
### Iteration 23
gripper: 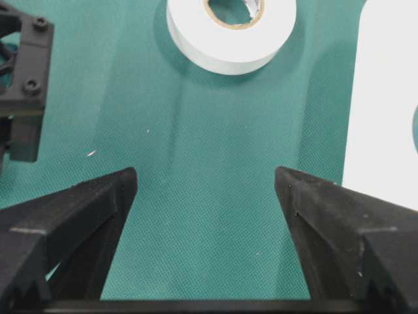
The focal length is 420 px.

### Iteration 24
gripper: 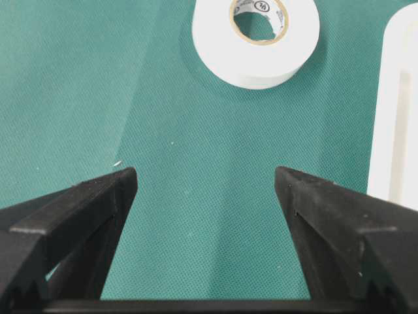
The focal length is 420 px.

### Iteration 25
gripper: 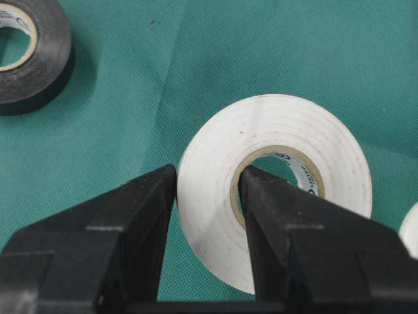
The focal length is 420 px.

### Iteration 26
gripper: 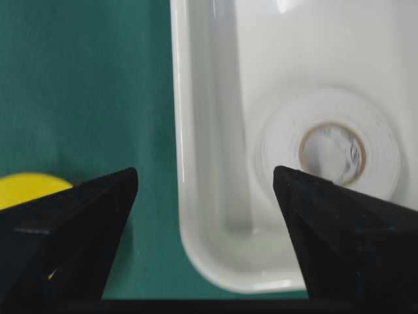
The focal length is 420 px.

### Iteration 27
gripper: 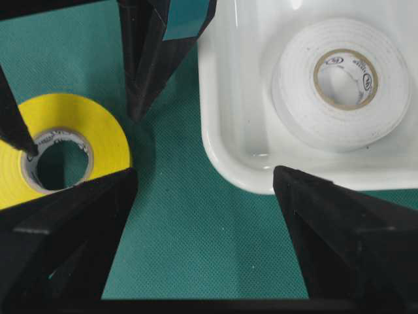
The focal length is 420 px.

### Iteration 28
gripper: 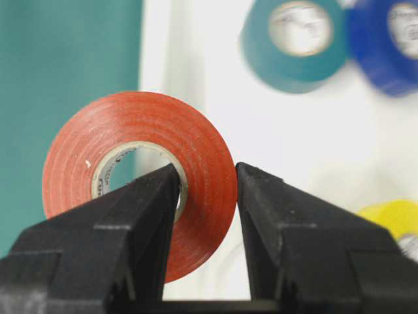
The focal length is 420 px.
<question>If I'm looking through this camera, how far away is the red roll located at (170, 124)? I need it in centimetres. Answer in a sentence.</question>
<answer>The camera sees the red roll located at (170, 124) at a depth of 14.3cm.</answer>
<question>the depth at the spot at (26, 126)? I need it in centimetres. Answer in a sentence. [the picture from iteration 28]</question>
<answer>The spot at (26, 126) has a depth from the camera of 24.1cm.</answer>
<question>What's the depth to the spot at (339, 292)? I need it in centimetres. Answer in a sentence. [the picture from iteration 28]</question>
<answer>The depth of the spot at (339, 292) is 7.8cm.</answer>
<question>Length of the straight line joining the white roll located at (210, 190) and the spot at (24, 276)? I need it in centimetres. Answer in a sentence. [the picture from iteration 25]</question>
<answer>The Euclidean distance from the white roll located at (210, 190) to the spot at (24, 276) measures 7.9cm.</answer>
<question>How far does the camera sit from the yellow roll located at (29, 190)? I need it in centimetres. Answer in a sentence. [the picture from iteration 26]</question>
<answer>The camera sees the yellow roll located at (29, 190) at a depth of 21.1cm.</answer>
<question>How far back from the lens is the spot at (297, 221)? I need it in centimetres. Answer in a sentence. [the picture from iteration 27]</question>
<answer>The spot at (297, 221) sits 13.3cm from the camera.</answer>
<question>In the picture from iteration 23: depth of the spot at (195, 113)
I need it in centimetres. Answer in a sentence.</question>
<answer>The spot at (195, 113) has a depth from the camera of 24.8cm.</answer>
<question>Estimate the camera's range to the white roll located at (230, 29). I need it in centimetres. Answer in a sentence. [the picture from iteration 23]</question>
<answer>From where the picture was taken, the white roll located at (230, 29) is about 24.1cm away.</answer>
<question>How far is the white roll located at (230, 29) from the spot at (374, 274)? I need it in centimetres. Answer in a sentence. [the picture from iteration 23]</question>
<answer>Between the white roll located at (230, 29) and the spot at (374, 274), the distance is 18.9cm.</answer>
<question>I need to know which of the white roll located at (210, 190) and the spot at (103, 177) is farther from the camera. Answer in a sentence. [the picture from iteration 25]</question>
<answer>Of the white roll located at (210, 190) and the spot at (103, 177), the one with the larger depth is the spot at (103, 177).</answer>
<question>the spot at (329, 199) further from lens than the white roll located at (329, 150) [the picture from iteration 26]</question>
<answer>No.</answer>
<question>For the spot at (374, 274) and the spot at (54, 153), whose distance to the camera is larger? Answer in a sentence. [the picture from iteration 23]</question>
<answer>From the camera's viewpoint, the farther of the spot at (374, 274) and the spot at (54, 153) is the spot at (54, 153).</answer>
